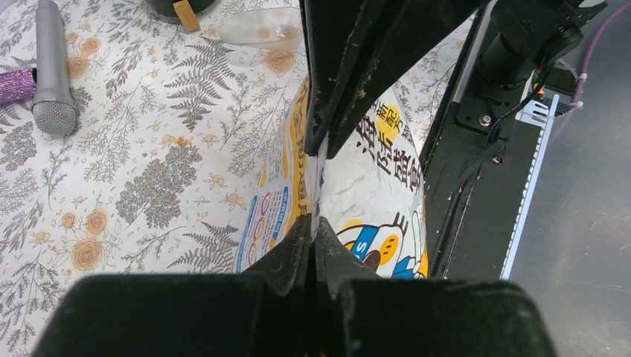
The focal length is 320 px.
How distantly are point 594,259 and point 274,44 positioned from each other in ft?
1.630

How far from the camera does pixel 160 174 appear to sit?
1.404 feet

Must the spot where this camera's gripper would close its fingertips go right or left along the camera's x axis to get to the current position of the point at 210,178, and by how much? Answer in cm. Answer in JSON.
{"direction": "left", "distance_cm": 13.9}

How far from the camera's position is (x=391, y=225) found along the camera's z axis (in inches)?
8.11

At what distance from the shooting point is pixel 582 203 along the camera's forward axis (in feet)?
1.266

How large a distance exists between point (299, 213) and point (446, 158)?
12.44 inches

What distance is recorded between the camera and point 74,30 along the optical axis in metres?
0.504

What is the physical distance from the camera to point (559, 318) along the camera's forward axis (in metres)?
0.352

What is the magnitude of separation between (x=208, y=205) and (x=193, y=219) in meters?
0.026

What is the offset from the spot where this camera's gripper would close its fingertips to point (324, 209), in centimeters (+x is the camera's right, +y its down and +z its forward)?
(0.6, -0.5, 1.0)

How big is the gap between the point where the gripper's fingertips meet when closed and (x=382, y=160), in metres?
0.070

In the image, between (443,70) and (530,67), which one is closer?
(530,67)

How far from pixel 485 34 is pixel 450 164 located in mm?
208

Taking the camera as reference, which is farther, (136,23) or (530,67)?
(136,23)

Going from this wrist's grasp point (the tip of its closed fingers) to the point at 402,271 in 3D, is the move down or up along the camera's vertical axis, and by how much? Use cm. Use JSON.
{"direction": "down", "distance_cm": 4.9}

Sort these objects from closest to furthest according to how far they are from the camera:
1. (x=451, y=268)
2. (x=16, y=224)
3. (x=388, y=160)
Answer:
(x=388, y=160) → (x=451, y=268) → (x=16, y=224)

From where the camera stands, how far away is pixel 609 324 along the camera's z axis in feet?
1.143

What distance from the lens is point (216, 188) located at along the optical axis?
1.374 feet

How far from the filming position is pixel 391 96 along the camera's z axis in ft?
0.670

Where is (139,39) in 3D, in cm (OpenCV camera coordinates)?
(-27.5, -22.1, 49.1)

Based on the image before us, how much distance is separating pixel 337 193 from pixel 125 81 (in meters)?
0.453

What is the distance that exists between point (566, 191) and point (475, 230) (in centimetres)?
12.7

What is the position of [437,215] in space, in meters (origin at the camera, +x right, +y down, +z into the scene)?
(0.148, 0.041, 0.393)

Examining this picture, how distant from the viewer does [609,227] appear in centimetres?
37.6

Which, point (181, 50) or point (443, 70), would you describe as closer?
point (443, 70)

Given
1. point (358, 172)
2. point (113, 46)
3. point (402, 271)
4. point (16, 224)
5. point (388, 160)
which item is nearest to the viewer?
point (358, 172)

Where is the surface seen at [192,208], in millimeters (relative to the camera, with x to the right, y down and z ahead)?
(-161, 35, 413)
